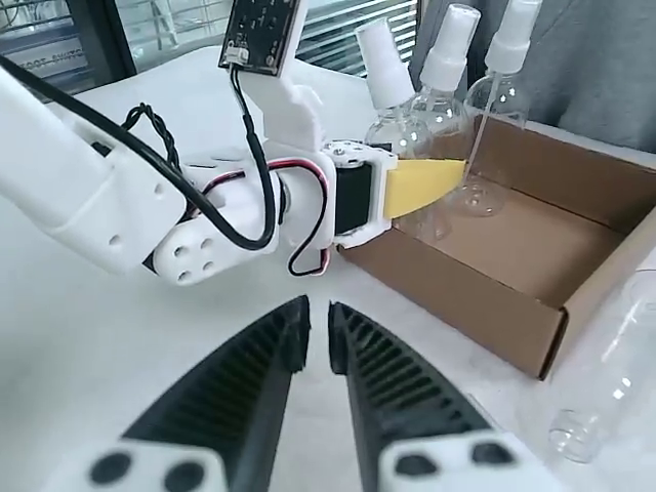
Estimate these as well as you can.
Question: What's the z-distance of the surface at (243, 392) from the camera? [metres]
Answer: 0.095 meters

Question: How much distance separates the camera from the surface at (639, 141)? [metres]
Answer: 0.406 meters

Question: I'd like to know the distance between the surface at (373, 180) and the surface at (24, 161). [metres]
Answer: 0.135 meters

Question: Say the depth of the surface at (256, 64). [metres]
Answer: 0.173 meters

